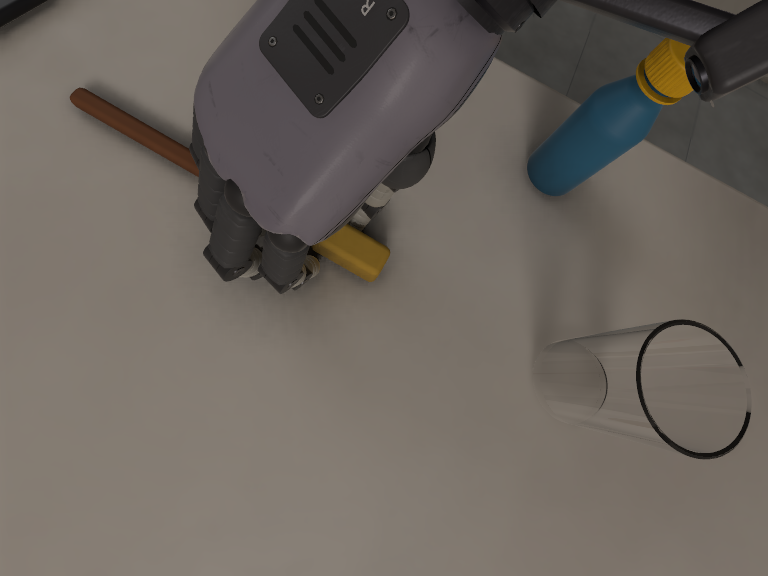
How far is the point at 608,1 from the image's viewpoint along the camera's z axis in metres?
0.106

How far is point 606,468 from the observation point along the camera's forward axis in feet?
0.774

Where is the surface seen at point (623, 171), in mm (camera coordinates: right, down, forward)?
(190, -93, 291)

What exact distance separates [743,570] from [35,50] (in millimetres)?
558

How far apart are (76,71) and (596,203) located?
0.365 meters

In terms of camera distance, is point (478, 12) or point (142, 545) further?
point (142, 545)

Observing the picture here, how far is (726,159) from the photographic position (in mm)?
1360

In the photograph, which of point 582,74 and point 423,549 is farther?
point 582,74

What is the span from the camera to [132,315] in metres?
0.205

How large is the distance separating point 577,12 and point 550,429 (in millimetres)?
1731

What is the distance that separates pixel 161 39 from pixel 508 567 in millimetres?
396

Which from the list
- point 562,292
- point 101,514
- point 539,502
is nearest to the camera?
point 101,514

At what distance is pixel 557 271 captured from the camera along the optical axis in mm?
261

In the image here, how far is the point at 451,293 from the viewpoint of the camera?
242 millimetres

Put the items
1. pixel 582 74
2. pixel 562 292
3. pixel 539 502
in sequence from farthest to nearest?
1. pixel 582 74
2. pixel 562 292
3. pixel 539 502

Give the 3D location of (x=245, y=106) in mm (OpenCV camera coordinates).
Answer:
(-46, -60, 121)

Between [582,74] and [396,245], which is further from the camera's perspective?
[582,74]

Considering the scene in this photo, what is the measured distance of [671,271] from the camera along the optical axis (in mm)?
279

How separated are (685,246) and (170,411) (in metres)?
0.376

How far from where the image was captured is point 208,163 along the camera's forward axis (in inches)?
5.53

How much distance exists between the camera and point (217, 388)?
205 mm

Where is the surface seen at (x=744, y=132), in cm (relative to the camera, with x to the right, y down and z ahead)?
(138.7, -59.8, 140.9)

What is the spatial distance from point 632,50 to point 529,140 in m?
1.601
